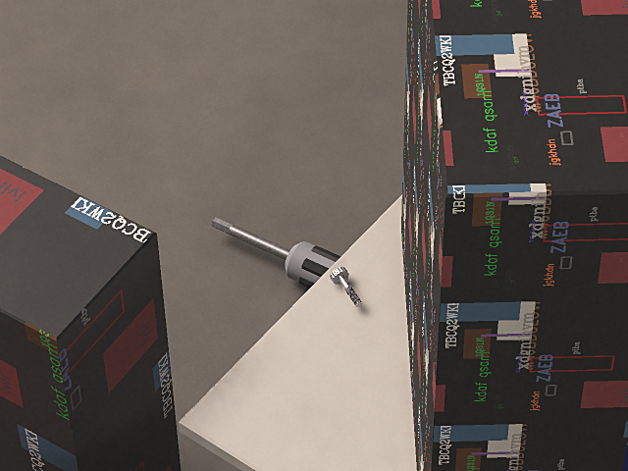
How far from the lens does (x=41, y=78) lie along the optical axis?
1.091 m

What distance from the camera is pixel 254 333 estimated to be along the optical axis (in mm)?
978

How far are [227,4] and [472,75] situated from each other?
1.714ft

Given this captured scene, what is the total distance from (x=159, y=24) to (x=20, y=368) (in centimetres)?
36.3

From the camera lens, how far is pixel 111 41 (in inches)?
43.63

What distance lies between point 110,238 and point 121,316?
30 millimetres

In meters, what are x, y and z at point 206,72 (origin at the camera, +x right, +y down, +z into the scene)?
(-0.055, -0.084, 1.092)

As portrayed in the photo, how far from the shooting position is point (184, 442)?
0.938m

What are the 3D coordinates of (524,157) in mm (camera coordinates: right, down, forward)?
(59, -22, 595)

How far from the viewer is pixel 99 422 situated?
2.694 feet

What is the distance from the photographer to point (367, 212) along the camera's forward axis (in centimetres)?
102.7

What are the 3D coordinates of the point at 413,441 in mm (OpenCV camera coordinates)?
(37, 76, 785)

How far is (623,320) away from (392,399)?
18.4 centimetres

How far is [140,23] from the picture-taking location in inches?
43.99

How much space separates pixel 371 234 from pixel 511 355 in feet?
0.717

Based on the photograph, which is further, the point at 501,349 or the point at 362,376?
the point at 362,376

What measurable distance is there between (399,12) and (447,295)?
52.0 centimetres

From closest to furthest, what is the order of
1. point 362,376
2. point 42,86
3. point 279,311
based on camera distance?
point 362,376 < point 279,311 < point 42,86

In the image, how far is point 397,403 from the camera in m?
0.797

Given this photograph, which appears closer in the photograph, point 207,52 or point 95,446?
point 95,446

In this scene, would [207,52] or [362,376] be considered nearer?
[362,376]

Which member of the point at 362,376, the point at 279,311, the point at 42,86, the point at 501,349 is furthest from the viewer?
the point at 42,86

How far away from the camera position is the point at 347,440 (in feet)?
2.578
